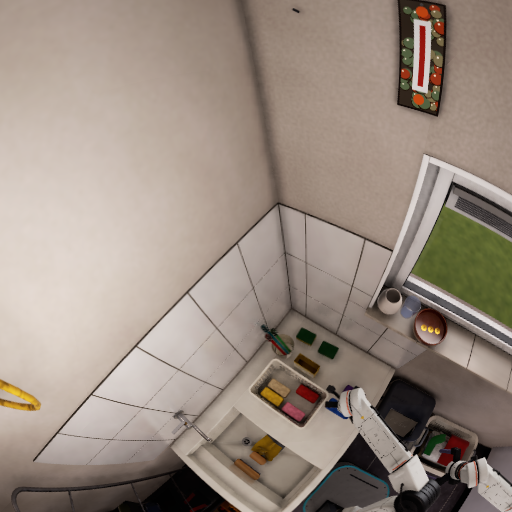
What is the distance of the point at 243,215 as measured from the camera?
2.174 ft

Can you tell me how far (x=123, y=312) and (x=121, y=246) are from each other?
0.16 m

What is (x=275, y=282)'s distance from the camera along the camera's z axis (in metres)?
1.01

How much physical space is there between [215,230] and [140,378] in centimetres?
48.5

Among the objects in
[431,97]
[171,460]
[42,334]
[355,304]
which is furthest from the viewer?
[171,460]

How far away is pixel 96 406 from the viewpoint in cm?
46.9

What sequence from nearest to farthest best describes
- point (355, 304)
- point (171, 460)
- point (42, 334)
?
1. point (42, 334)
2. point (355, 304)
3. point (171, 460)

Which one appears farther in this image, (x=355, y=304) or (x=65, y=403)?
(x=355, y=304)

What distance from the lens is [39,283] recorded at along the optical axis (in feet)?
0.95

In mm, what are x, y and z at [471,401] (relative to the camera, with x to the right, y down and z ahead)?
(1098, 742, 693)

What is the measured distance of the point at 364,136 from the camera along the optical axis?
0.41 metres

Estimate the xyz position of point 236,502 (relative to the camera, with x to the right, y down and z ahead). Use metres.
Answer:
(-0.094, 1.182, 0.703)

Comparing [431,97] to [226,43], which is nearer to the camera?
[431,97]

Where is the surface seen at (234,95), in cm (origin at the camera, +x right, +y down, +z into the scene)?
(-4.8, -35.6, 44.6)

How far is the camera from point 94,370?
1.456 feet

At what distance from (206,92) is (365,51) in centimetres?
31.4

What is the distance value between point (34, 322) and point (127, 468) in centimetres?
103.3

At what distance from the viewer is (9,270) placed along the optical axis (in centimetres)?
23.5

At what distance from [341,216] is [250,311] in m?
0.53

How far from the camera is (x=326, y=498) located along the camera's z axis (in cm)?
92.4

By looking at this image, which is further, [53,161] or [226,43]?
[226,43]

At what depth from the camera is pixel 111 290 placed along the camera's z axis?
16.65 inches

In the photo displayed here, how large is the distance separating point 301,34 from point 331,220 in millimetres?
495
